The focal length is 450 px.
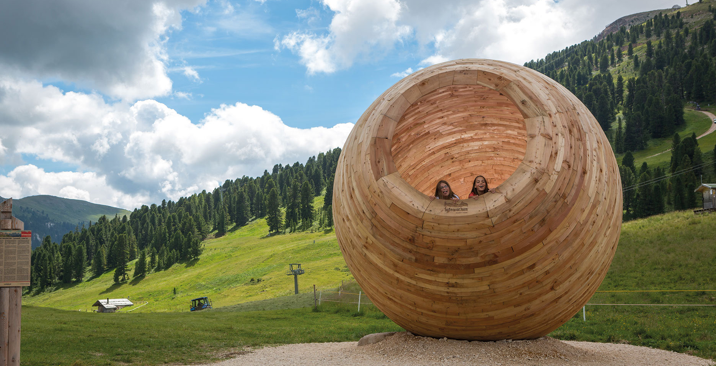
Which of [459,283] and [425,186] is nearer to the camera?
[459,283]

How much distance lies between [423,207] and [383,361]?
285 centimetres

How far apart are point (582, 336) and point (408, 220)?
30.1ft

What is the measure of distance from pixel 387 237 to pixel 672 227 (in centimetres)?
4787

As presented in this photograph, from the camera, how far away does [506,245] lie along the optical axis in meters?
4.84

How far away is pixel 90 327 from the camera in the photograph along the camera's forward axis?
56.2 feet

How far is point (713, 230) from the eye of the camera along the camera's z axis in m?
38.1

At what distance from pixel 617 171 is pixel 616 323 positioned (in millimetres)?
11716

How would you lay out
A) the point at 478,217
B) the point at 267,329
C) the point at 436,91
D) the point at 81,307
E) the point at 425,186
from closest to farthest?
the point at 478,217
the point at 436,91
the point at 425,186
the point at 267,329
the point at 81,307

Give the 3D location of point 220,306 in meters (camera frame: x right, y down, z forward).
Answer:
(-16.06, 14.40, 52.56)

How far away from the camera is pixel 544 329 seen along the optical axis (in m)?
6.26

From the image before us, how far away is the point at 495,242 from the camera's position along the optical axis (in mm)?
4822

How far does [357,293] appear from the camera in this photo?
28.1 metres

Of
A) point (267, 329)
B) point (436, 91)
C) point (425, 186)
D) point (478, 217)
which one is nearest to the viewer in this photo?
point (478, 217)

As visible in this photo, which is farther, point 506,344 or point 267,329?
point 267,329

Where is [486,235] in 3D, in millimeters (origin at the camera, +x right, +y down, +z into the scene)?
(1377, 564, 4802)

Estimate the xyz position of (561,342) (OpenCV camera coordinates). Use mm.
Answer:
(3286, 2575, 7268)

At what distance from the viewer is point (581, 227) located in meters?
5.15

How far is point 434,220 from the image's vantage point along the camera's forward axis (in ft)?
15.9

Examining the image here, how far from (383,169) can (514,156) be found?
241 inches

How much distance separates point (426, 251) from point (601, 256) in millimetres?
2451

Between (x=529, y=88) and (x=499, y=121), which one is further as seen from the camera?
(x=499, y=121)

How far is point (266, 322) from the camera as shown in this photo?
21.1 metres
